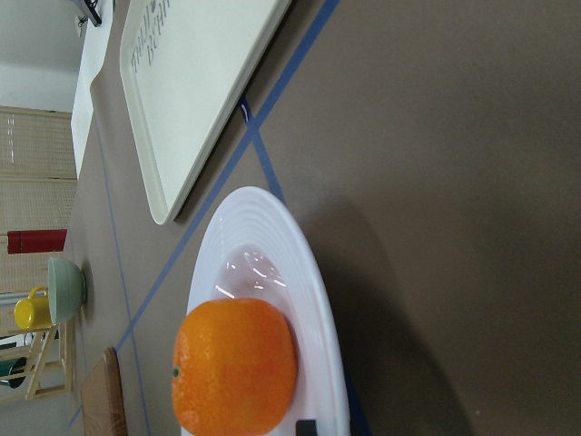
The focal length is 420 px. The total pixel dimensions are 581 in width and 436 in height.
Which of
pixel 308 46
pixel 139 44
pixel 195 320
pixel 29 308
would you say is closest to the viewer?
pixel 195 320

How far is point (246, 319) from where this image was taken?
192 mm

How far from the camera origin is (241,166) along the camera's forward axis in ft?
1.00

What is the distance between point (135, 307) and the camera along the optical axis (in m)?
0.55

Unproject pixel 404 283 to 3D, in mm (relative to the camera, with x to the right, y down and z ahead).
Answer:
(50, 30, 187)

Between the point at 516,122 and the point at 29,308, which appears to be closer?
the point at 516,122

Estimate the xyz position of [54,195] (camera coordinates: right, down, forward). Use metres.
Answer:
(-1.193, -0.106, 2.113)

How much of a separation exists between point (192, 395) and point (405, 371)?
9.3cm

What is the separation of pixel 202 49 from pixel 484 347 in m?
0.31

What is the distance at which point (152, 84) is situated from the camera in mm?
464

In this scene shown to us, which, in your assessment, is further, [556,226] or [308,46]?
[308,46]

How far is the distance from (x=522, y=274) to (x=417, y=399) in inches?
2.95

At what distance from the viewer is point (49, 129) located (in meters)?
2.26

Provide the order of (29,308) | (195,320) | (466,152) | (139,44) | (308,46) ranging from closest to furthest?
(466,152)
(195,320)
(308,46)
(139,44)
(29,308)

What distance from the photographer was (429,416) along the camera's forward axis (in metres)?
0.18

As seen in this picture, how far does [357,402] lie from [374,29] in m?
0.18

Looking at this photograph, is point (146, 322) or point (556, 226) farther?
point (146, 322)

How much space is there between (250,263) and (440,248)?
0.344ft

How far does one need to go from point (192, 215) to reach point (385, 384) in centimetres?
24.5

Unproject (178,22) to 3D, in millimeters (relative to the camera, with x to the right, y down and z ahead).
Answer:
(-107, -183, 395)

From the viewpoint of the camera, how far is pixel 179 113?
0.40 metres

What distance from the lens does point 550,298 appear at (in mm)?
138

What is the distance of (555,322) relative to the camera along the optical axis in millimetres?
137
